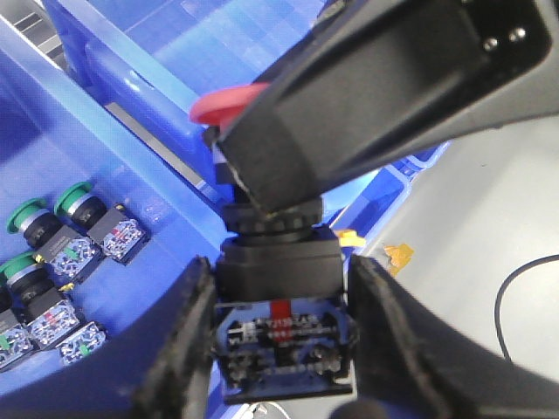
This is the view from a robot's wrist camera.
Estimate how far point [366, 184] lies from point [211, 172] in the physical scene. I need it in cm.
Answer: 14.1 cm
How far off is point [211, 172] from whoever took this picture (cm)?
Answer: 35.1 cm
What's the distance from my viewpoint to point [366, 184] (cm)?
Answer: 26.1 cm
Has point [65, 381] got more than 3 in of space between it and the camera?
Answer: nope
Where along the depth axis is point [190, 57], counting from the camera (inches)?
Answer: 18.8 in
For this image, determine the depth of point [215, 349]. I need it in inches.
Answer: 4.1 in
